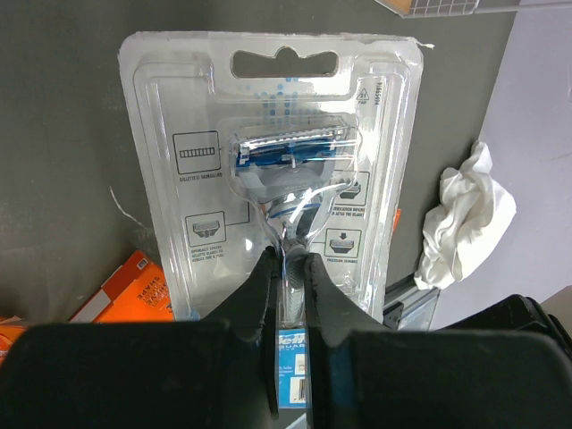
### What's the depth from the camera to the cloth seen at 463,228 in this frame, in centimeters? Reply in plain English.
In camera coordinates, the cloth seen at 463,228 has a depth of 58.8 centimeters.

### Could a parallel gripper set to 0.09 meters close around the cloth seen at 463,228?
no

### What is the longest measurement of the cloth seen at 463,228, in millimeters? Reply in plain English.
End to end, the cloth seen at 463,228 spans about 262 millimeters.

